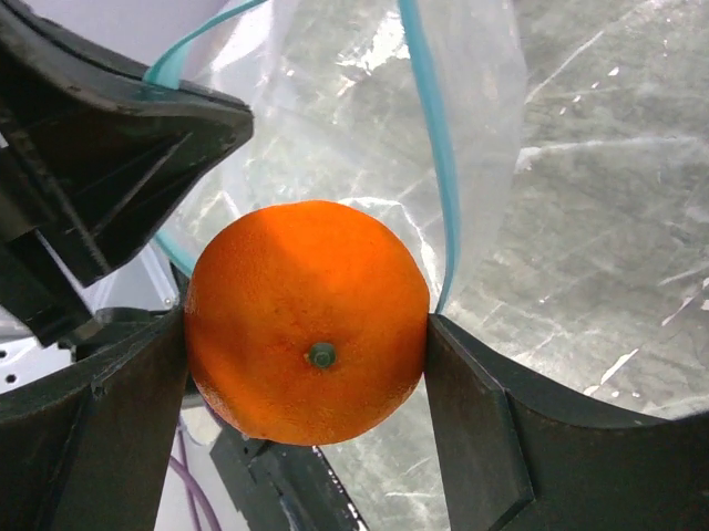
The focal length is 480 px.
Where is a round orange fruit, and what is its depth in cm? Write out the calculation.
Pixel: (305, 321)
Opposite edges: (307, 201), (307, 445)
Span in pixels = 445 − 201 = 244 px
Real span ≈ 6.6 cm
Distance from the camera = focal length × real span ÷ span in pixels = 480 × 6.6 ÷ 244 = 13.0 cm
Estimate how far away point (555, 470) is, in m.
0.062
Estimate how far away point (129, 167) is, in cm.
15.2
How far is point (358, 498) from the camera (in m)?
0.351
